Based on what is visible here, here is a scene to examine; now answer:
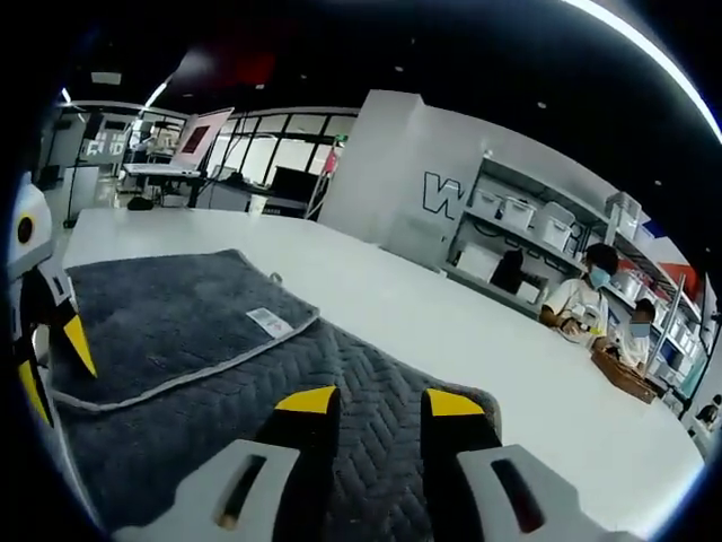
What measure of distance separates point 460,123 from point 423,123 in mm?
475

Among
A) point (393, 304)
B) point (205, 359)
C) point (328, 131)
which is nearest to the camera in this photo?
point (205, 359)

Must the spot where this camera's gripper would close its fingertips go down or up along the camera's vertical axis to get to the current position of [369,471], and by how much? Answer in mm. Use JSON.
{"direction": "down", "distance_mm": 75}

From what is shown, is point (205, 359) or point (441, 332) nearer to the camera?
point (205, 359)

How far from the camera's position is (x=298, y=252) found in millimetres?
589

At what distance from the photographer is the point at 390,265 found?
2.753 ft

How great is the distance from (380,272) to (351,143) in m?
2.639

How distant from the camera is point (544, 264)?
2.240 metres

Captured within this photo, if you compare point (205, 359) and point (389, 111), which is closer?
point (205, 359)

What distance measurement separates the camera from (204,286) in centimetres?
24.8

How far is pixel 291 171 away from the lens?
3531 mm

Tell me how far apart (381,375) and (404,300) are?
0.299 metres

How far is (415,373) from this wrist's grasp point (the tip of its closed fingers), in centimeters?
15.2

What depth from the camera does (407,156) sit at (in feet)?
8.429

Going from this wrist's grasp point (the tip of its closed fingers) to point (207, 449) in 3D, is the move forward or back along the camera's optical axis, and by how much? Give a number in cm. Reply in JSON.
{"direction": "back", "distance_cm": 3.6}

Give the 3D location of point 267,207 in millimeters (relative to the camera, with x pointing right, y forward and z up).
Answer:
(-1176, 2335, 831)

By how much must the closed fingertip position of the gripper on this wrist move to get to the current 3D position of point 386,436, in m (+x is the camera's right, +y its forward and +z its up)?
(-0.002, 0.036, -0.068)

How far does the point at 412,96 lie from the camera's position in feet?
7.465

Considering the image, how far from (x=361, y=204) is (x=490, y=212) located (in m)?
1.479

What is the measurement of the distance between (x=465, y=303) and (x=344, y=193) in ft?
8.077

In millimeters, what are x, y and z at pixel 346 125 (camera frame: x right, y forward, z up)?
(-473, 3353, 2637)

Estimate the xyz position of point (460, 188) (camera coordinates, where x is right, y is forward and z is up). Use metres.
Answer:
(0.998, 2.489, 1.103)

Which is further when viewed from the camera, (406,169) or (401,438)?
(406,169)

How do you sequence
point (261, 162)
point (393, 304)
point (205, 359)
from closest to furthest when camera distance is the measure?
point (205, 359), point (393, 304), point (261, 162)

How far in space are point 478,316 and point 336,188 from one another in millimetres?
2648

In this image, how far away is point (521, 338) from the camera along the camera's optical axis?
583 millimetres

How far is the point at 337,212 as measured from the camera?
2853mm
